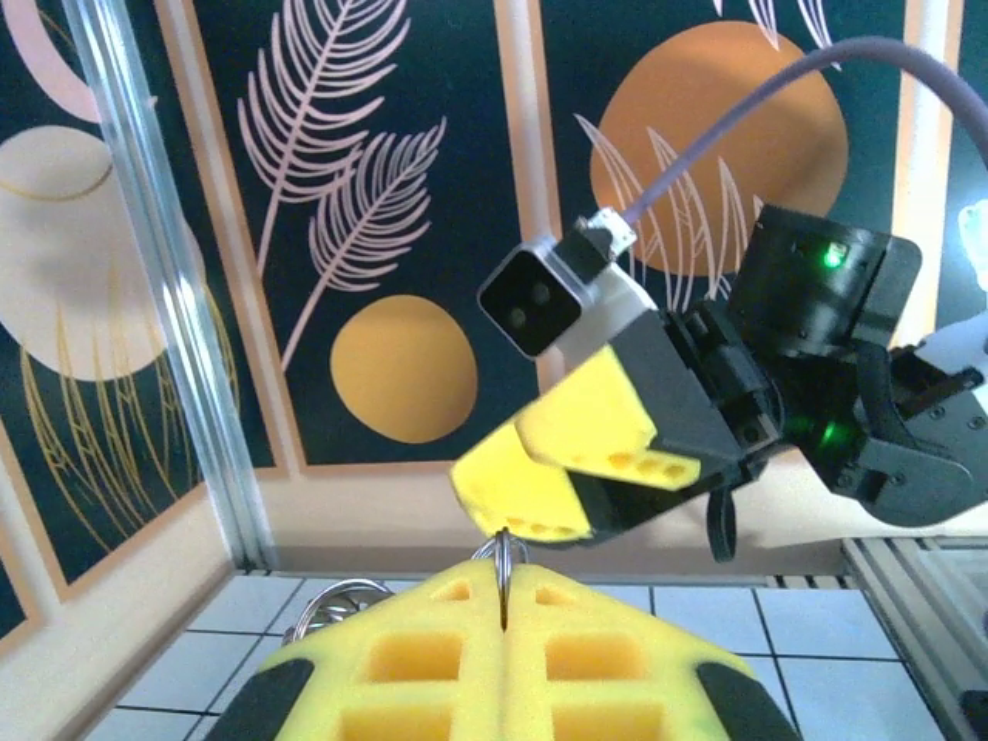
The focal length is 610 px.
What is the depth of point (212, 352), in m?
0.738
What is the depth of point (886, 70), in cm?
52.9
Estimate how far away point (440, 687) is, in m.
0.060
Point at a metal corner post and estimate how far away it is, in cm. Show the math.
Location: (125, 142)
Edge pixels: (152, 288), (198, 275)
Size in pixels = sqrt((198 - 152)^2 + (288 - 275)^2) = 48 px
Physical size ≈ 5.2 cm
Distance from the camera = focal length * physical size / size in pixels = 610 * 5.2 / 48 = 66.1 cm
